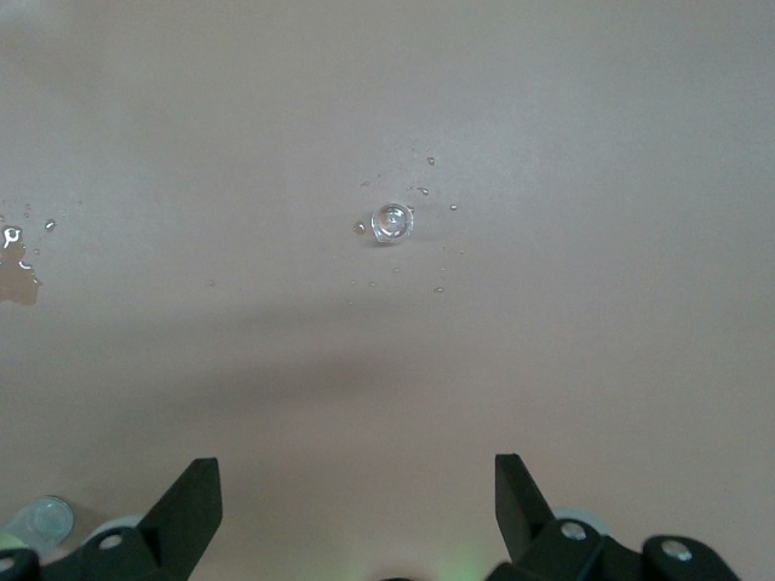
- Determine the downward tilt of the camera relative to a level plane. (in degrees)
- About 81 degrees
